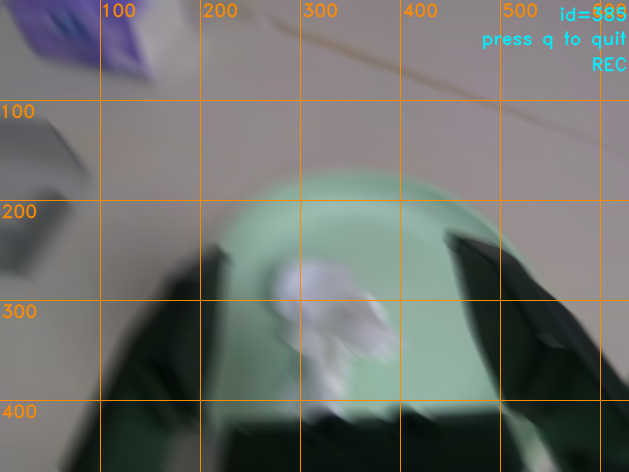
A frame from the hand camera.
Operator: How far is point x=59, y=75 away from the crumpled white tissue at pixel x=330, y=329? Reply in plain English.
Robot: A string stretched from point x=59, y=75 to the crumpled white tissue at pixel x=330, y=329 would measure 0.302 metres.
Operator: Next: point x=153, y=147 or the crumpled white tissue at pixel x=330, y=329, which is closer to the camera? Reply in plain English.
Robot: Between point x=153, y=147 and the crumpled white tissue at pixel x=330, y=329, the one more in the foreground is the crumpled white tissue at pixel x=330, y=329.
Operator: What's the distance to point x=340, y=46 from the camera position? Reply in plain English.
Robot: The depth at point x=340, y=46 is 0.396 metres.
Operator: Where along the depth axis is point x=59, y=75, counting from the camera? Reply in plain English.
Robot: Along the camera's viewing axis, point x=59, y=75 is 0.313 metres out.
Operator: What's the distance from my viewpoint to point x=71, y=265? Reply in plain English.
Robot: In this image, the depth of point x=71, y=265 is roughly 0.223 metres.
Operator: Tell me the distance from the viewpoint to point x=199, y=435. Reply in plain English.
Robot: By my estimate, point x=199, y=435 is 0.184 metres from the camera.
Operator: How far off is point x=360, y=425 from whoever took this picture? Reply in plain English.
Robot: Relative to the camera, point x=360, y=425 sits at a depth of 0.064 metres.
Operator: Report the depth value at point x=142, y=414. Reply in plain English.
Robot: Point x=142, y=414 has a depth from the camera of 0.075 metres.
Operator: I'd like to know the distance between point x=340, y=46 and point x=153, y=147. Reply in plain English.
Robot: Going straight from point x=340, y=46 to point x=153, y=147 covers 0.227 metres.
